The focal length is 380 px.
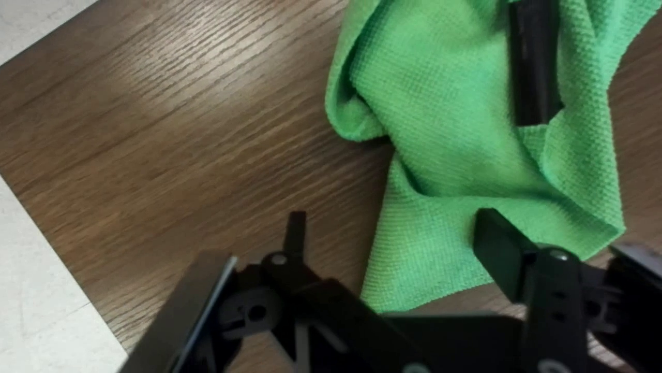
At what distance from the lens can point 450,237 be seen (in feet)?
0.571

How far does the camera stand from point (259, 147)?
19.6 cm

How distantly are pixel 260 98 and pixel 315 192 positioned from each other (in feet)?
0.181

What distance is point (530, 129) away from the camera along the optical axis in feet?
0.546

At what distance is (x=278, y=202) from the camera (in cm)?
20.1

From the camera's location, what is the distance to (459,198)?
17.5 cm

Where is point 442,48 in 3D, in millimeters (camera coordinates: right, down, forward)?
(47, -59, 162)

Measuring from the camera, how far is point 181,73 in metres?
0.190

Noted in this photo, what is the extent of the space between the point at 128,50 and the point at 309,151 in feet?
0.334

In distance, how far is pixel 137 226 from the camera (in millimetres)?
204

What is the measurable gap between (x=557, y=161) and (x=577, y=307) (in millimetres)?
98

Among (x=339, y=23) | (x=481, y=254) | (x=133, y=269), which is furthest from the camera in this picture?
(x=133, y=269)

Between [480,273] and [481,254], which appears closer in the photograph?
[481,254]

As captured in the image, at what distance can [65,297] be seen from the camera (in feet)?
0.697

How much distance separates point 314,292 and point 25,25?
0.661 feet

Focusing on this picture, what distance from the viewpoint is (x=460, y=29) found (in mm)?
165

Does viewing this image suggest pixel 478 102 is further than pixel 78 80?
No

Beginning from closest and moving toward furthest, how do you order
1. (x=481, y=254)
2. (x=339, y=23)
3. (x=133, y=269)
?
(x=481, y=254) < (x=339, y=23) < (x=133, y=269)

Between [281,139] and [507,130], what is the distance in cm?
10.8

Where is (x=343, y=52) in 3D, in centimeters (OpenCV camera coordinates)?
(0.5, -5.4, 15.1)

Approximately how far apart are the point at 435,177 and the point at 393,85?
1.82 inches

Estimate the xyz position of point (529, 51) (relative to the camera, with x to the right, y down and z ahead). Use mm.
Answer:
(83, -57, 159)

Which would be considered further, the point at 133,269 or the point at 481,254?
the point at 133,269
